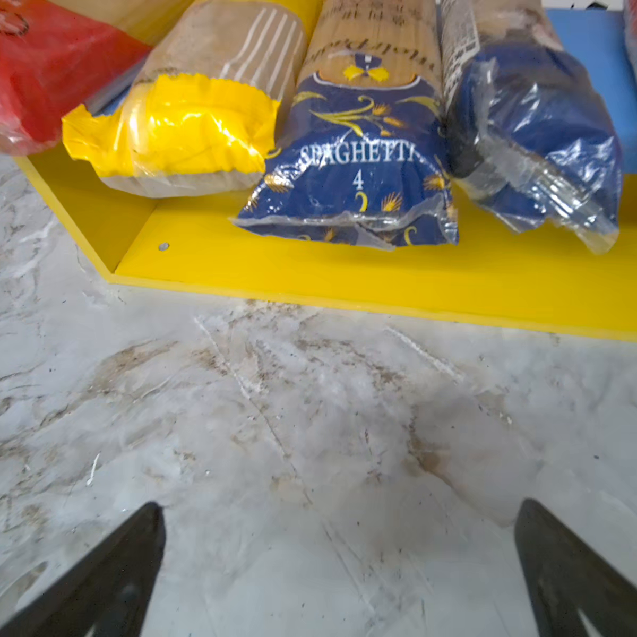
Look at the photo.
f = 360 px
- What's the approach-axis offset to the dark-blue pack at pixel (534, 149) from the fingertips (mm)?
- About 75 mm.
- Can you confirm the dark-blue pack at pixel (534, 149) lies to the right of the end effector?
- Yes.
